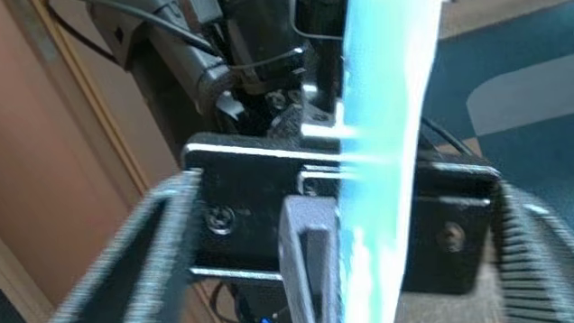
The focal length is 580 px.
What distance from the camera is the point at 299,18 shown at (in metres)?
0.225

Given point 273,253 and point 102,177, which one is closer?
point 273,253

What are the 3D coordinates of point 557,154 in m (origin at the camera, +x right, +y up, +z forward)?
(0.843, 0.019, 1.826)

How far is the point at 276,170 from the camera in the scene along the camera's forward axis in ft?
0.649

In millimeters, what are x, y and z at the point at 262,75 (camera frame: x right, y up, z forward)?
(-12, 41, 289)

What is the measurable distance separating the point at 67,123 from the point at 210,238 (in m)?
0.787

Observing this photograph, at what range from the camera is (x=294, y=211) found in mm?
188

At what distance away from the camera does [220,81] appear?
36.1 cm

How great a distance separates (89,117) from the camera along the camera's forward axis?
93.2cm

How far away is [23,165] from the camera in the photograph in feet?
3.161

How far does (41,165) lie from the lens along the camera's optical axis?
3.154ft

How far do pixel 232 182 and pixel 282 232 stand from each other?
25mm

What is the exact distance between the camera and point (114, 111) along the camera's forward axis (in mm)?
945

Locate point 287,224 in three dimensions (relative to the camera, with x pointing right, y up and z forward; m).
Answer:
(0.000, -0.020, 0.187)

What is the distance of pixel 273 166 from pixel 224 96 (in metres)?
0.172

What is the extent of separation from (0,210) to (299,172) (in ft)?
3.251

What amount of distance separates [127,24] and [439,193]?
30.0cm

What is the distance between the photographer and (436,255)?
207 millimetres

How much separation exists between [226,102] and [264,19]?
0.282 ft
